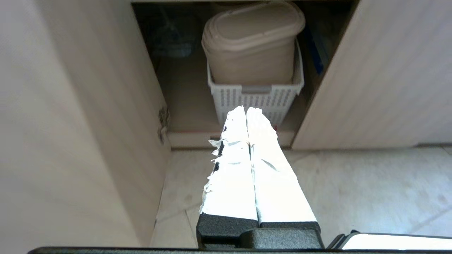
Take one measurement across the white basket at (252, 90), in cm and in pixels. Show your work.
Real size: about 25.5 cm
Edges: (214, 101), (303, 78)
Size in pixels = sqrt((303 - 214)^2 + (101 - 78)^2) = 92 px
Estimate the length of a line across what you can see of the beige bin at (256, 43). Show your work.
Real size: about 22.4 cm
Edges: (203, 47), (293, 41)
Size in pixels = sqrt((293 - 203)^2 + (47 - 41)^2) = 90 px
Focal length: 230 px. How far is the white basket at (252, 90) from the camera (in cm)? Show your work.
Distance = focal length * real size / size in pixels = 230 * 25.5 / 92 = 63.8 cm
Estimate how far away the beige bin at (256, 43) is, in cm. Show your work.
Distance = focal length * real size / size in pixels = 230 * 22.4 / 90 = 57.2 cm
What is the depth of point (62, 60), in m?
0.283
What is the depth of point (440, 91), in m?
0.522
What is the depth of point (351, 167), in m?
0.776
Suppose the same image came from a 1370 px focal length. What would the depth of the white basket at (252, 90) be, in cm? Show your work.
Distance = focal length * real size / size in pixels = 1370 * 25.5 / 92 = 379.7 cm
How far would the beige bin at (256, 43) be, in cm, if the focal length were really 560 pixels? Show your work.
Distance = focal length * real size / size in pixels = 560 * 22.4 / 90 = 139.4 cm
